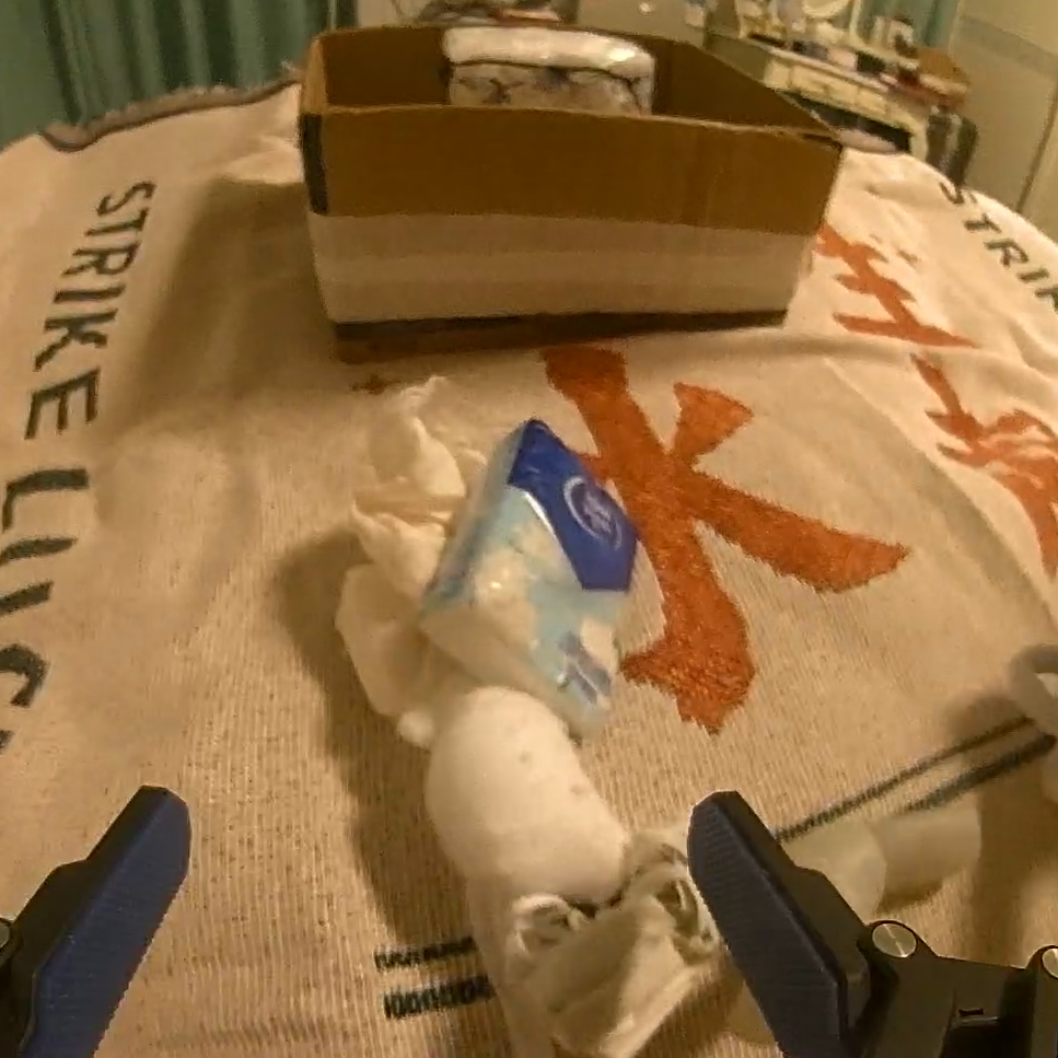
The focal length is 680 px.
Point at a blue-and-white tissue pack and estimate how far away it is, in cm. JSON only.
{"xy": [534, 579], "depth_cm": 14.9}
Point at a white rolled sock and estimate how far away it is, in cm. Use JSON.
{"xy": [539, 809], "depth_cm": 13.0}
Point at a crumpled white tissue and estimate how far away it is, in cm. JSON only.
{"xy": [399, 524], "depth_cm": 17.2}
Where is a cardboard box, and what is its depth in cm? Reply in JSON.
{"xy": [550, 207], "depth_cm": 20.6}
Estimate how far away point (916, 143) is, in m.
1.399
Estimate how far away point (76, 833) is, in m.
0.148
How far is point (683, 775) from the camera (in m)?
0.162
